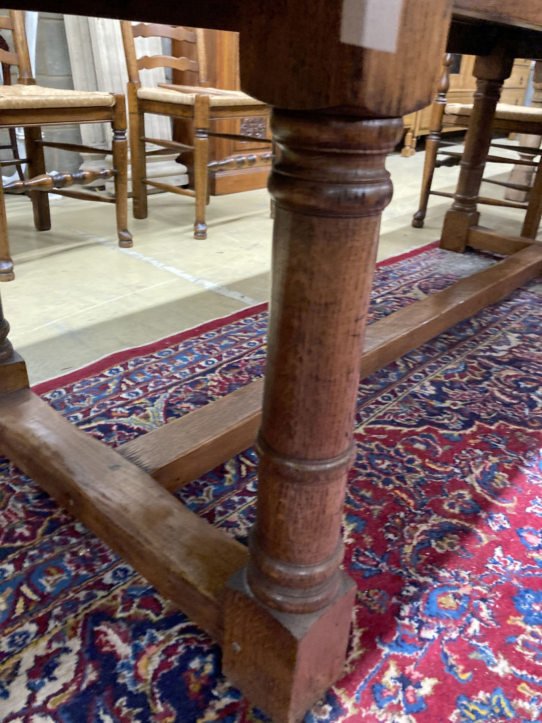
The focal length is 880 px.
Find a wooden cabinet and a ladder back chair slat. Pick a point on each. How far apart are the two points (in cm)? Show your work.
Wooden cabinet: pixel (246, 126), depth ≈ 351.7 cm
Ladder back chair slat: pixel (163, 59), depth ≈ 291.8 cm
Gap in the image plane ≈ 26.8 cm
Depth gap = 351.7 − 291.8 = 59.9 cm
Straight-line distance = √(gap in the image plane² + depth gap²) = √(26.8² + 59.9²) = 65.6 cm
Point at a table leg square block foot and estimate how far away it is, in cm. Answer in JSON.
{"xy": [457, 230], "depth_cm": 282.8}
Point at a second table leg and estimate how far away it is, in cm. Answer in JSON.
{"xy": [475, 149], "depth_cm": 263.7}
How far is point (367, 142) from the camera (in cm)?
131.0
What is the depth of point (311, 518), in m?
1.416
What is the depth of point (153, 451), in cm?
172.5
